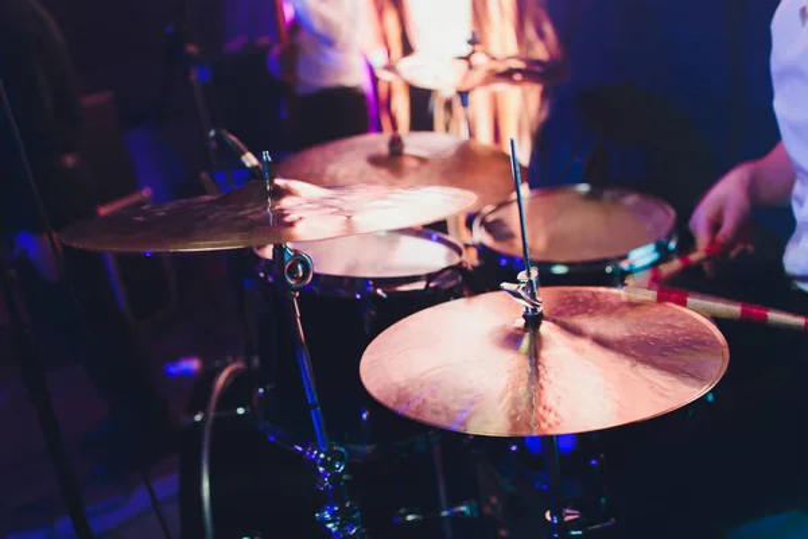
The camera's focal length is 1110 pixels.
The drumstick at (718, 307) sits 1.25 meters from the camera.
From the lens, the drum hoop at (582, 264) is about 1.60 meters away.
The camera's distance to point (784, 178) comes out to 1.63 meters.
